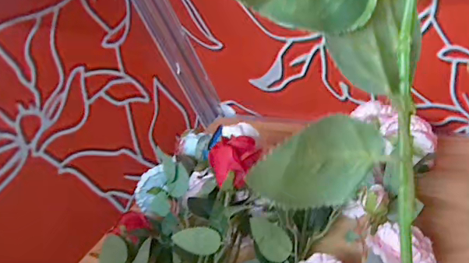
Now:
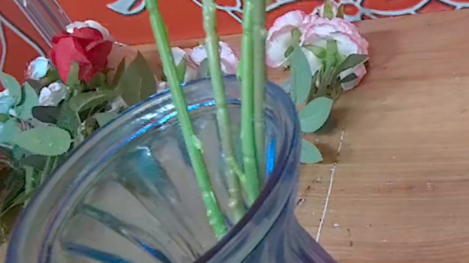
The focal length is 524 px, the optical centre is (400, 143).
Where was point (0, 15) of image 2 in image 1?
[157, 81]
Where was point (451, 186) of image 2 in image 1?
out of view
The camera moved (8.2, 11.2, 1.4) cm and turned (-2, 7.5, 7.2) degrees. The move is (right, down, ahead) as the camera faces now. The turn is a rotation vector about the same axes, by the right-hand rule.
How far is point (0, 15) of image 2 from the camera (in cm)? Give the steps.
Same point in image 1: (157, 81)
Lens distortion: small, but non-square pixels can throw off triangulation
Depth by eye ≈ 78.8 cm
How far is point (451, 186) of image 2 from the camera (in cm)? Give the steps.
Same point in image 1: out of view, so can't triangulate
Depth by eye ≈ 44.2 cm
